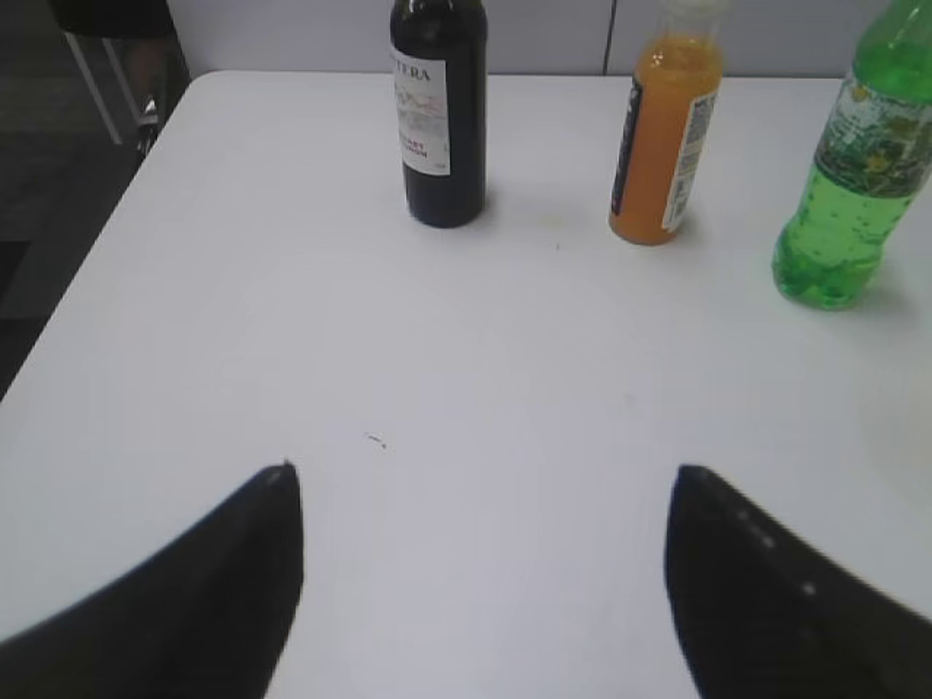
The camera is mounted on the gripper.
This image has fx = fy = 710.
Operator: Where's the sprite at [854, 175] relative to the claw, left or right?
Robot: right
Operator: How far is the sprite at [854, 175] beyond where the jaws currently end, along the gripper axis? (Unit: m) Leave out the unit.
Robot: 0.274
